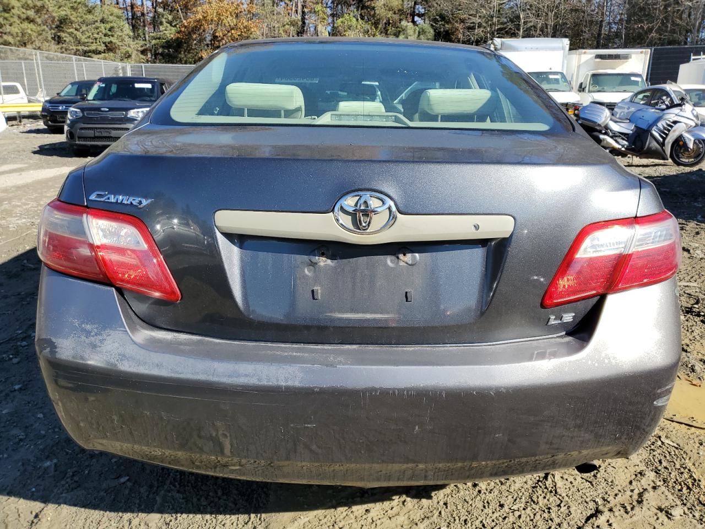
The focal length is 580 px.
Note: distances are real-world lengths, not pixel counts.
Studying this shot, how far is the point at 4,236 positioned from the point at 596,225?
5.66 meters

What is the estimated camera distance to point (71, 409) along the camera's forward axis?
1.61m

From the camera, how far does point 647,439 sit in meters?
1.65

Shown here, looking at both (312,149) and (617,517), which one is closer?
(312,149)

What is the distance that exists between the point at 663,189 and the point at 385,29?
3550cm

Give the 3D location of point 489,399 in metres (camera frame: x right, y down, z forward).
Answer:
(0.35, 0.34, 1.48)

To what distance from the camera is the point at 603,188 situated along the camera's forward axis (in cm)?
155

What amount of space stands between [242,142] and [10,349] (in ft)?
7.71

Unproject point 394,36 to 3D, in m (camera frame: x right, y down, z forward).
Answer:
(2.78, -15.24, 38.91)

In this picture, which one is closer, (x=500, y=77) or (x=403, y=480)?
(x=403, y=480)

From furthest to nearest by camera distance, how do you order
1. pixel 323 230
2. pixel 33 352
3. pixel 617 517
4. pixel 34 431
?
1. pixel 33 352
2. pixel 34 431
3. pixel 617 517
4. pixel 323 230

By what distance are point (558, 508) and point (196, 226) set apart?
1602 millimetres

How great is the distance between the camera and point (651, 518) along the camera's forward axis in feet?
6.59

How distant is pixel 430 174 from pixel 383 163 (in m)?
0.12

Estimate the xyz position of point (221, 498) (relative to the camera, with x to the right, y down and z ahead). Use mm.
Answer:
(-477, 853, 2125)

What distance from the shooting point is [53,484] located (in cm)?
218

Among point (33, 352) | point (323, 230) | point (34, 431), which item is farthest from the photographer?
point (33, 352)

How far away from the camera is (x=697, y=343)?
3.38 m

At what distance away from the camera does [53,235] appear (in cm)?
163

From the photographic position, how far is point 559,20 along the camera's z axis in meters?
36.1

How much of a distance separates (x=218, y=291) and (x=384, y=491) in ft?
3.64

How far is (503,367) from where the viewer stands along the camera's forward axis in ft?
4.93

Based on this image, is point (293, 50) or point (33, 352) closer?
point (293, 50)
